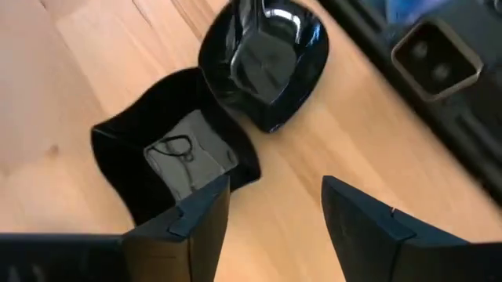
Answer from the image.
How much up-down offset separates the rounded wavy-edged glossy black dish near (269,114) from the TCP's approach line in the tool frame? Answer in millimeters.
Up: 15 millimeters
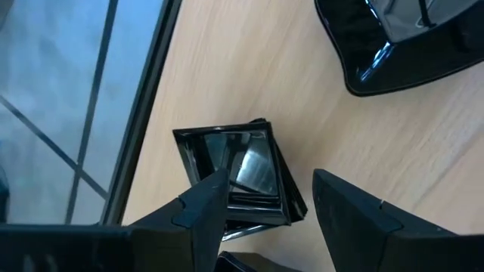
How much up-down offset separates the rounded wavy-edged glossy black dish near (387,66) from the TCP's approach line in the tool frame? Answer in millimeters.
Up: 48 millimeters
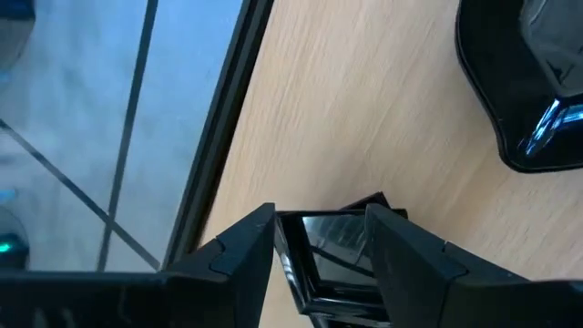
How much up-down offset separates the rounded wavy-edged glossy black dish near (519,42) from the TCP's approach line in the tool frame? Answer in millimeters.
Up: 61 millimeters
